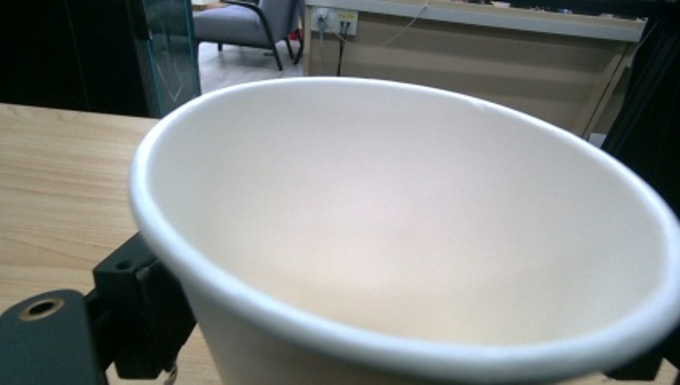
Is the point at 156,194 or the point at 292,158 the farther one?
the point at 292,158

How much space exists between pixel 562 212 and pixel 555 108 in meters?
1.615

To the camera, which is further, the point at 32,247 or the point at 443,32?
the point at 443,32

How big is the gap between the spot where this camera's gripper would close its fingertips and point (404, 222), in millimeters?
28

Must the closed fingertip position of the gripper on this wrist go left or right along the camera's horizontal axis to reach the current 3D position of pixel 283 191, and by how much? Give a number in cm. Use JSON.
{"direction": "left", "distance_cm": 2.1}

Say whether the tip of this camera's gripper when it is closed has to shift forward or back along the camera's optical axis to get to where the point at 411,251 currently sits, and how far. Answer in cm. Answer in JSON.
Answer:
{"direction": "back", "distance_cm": 2.7}

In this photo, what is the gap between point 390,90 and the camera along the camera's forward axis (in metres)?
0.083

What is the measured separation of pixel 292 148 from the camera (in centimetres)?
7.7

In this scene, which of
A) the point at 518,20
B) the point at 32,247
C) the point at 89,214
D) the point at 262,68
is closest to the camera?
the point at 32,247

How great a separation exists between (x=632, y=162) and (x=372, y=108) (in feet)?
4.203

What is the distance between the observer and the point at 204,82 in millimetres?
2543

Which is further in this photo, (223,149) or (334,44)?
(334,44)

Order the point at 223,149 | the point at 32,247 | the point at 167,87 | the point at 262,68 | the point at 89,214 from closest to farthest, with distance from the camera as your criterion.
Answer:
1. the point at 223,149
2. the point at 32,247
3. the point at 89,214
4. the point at 167,87
5. the point at 262,68

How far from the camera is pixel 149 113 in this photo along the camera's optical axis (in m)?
1.355

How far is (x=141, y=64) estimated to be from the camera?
1.261 meters

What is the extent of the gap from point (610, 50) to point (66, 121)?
1640 millimetres

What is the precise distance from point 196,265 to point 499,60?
1526 millimetres

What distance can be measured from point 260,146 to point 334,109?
0.062 ft

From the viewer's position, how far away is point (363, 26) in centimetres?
129.6

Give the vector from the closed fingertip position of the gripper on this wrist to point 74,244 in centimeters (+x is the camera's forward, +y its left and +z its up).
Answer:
(7.3, 15.1, -2.2)

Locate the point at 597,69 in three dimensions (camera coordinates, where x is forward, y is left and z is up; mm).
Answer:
(1316, -985, 466)

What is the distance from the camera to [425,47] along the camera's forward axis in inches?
52.04

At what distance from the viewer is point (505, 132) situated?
0.087 metres

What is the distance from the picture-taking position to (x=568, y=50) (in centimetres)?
128.4

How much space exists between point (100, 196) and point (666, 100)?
131.9 cm

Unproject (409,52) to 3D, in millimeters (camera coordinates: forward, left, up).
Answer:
(1335, -273, 538)

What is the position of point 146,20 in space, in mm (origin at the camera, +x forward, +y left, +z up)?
(1273, 706, 634)
